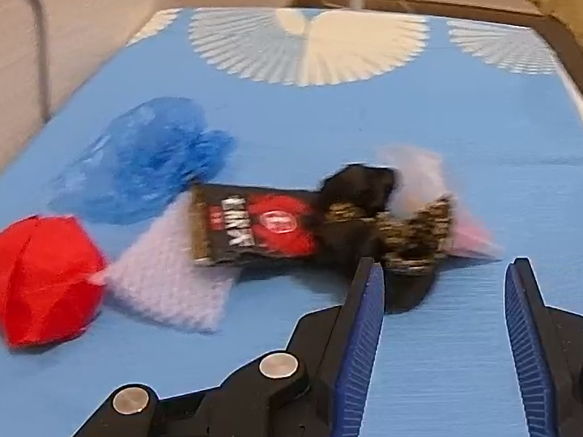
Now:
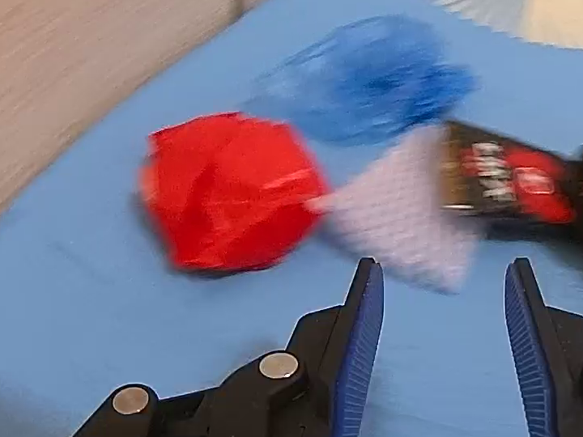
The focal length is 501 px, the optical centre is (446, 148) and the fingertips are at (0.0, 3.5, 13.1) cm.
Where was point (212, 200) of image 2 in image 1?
[25, 291]
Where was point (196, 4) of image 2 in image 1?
[7, 120]
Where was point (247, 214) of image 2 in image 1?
[49, 297]
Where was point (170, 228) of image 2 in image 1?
[1, 319]
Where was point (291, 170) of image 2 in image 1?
[75, 254]
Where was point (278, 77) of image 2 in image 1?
[71, 174]
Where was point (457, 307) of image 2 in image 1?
[222, 343]
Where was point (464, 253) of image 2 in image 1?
[219, 297]
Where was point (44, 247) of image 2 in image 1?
out of view
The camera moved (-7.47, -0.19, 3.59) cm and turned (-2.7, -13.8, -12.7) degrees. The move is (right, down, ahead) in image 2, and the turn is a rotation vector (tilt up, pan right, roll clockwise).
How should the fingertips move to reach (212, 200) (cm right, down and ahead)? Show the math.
Match in image 1: (25, 291)
Lens distortion: too large to triangulate
Depth: about 18.1 cm
Right of the camera: about -9.2 cm
Down from the camera: about 2.1 cm
Offset = (right, down, depth) - fingertips = (-9.2, 2.1, 18.1) - (0.0, 3.5, 13.1) = (-9.2, -1.4, 5.0) cm
Would closing now pinch that exact spot? no
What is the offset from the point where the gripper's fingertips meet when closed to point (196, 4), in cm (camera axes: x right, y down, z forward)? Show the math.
Match in image 1: (7, 120)
Lens distortion: too large to triangulate
Depth: about 29.2 cm
Right of the camera: about -16.6 cm
Down from the camera: about -9.6 cm
Offset = (right, down, depth) - fingertips = (-16.6, -9.6, 29.2) - (0.0, 3.5, 13.1) = (-16.6, -13.1, 16.1) cm
Would closing now pinch that exact spot? no
